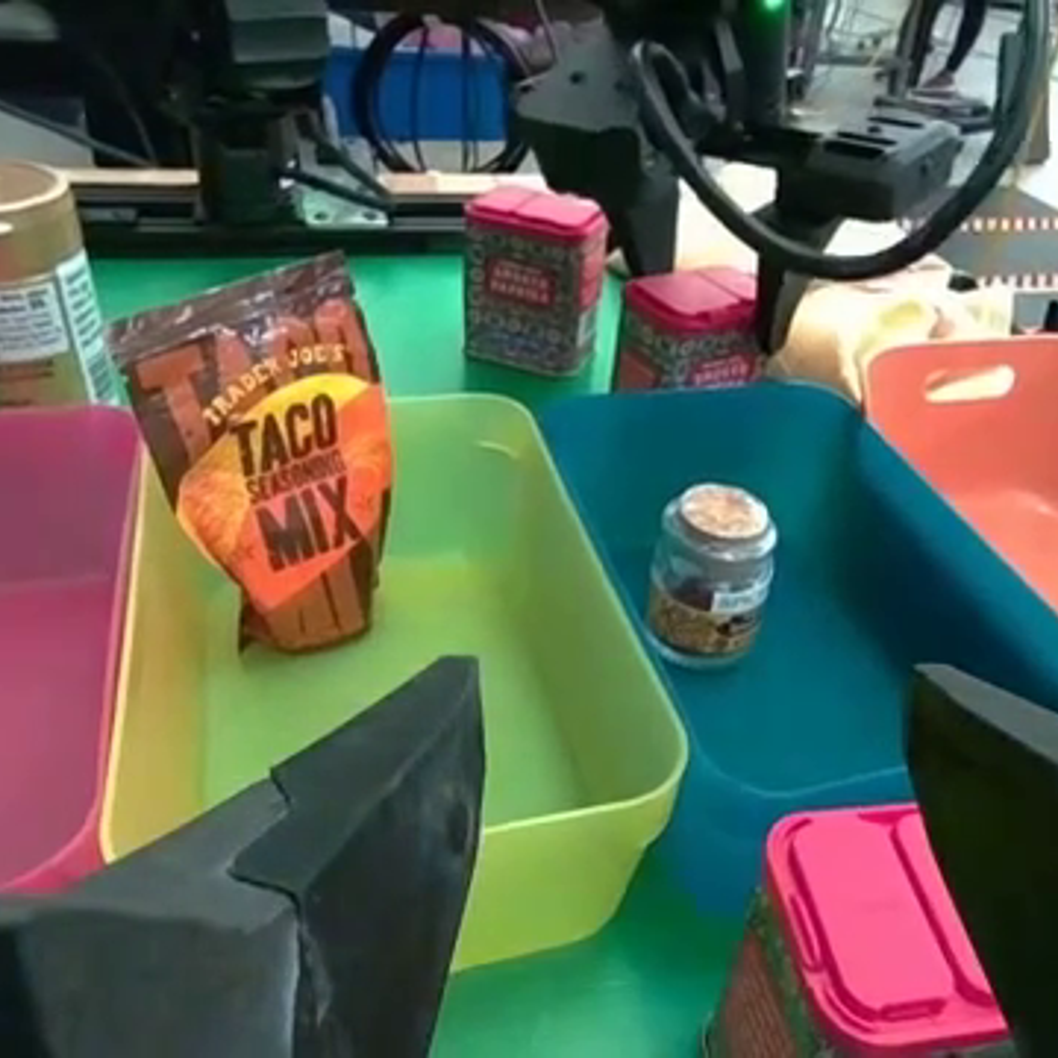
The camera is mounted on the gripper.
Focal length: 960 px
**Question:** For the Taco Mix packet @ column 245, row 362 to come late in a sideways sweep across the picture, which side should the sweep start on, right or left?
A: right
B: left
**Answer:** A: right

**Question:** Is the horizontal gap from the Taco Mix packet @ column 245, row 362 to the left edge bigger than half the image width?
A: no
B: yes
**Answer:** A: no

